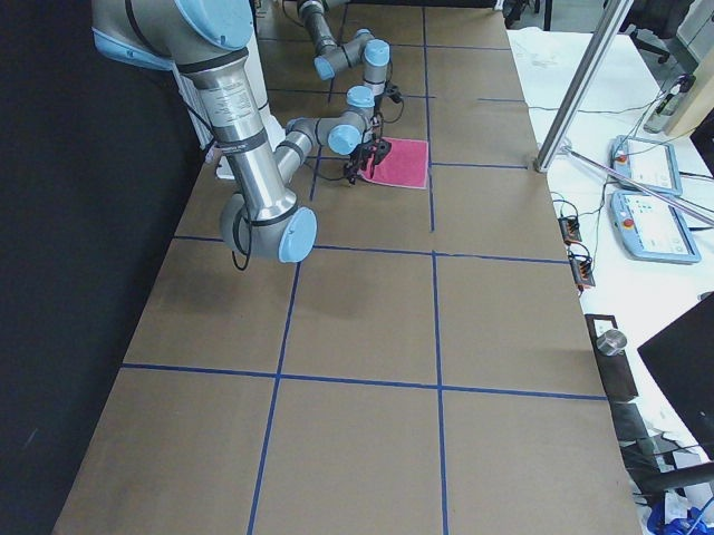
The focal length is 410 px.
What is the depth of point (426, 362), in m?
1.04
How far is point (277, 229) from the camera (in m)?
0.81
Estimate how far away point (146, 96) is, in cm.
120.0
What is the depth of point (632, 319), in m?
1.22
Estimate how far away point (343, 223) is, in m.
1.30
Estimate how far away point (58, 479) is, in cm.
98.5
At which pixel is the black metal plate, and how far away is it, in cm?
(616, 372), 106.3 cm
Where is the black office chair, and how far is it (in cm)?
(663, 18), 296.4 cm
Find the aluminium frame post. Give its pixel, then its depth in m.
(613, 17), 1.018 m
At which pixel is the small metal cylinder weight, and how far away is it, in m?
(614, 341), 1.087 m
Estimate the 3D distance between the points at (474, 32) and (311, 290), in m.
1.62
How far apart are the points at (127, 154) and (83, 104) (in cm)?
21.5
